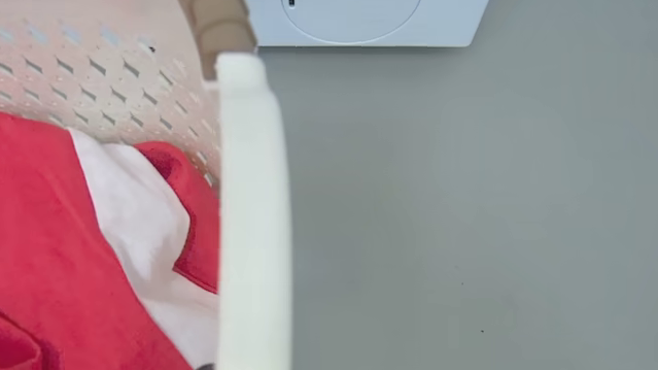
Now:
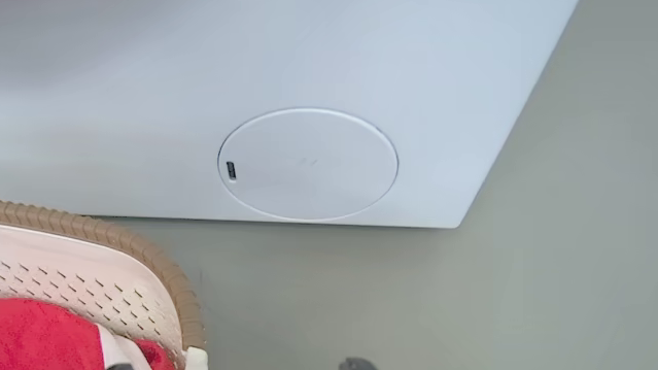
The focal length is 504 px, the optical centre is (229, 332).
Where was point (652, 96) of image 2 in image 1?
out of view
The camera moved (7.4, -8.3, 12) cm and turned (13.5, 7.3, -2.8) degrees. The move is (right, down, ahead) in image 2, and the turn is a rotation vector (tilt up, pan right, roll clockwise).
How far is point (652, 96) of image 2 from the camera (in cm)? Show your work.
Match in image 1: out of view, so can't triangulate
Depth ≈ 38.7 cm
